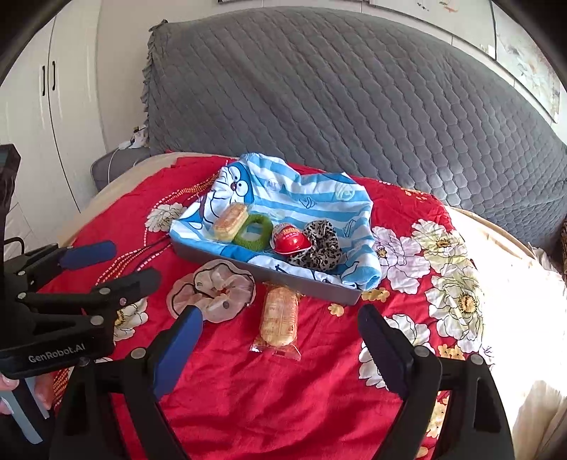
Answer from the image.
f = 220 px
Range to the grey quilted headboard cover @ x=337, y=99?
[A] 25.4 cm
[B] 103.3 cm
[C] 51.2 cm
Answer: [C]
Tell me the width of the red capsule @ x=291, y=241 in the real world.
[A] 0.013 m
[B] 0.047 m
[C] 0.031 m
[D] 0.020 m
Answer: [B]
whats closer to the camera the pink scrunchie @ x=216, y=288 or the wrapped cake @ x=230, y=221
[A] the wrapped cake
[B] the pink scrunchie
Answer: [B]
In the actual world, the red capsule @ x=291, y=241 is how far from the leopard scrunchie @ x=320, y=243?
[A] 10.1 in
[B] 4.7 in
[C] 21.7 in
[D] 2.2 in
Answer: [D]
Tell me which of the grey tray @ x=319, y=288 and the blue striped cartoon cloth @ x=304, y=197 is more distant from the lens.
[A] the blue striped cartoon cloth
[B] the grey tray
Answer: [A]
